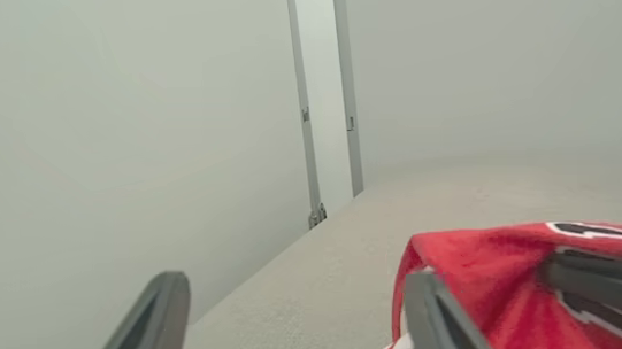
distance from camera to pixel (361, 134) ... 1.43 m.
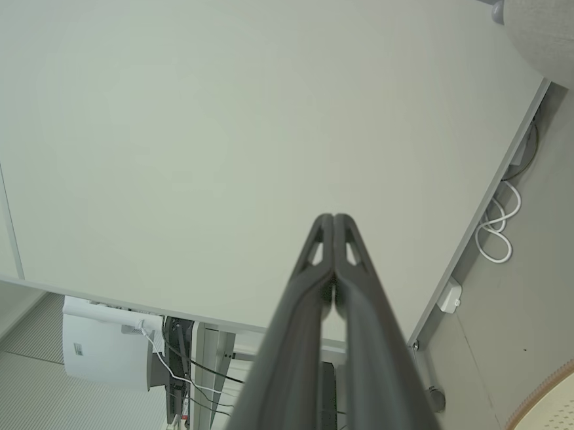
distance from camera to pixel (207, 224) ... 0.87 m.
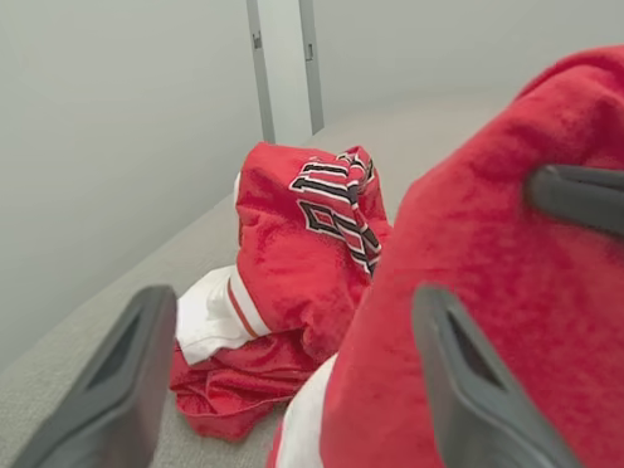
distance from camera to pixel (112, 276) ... 0.99 m.
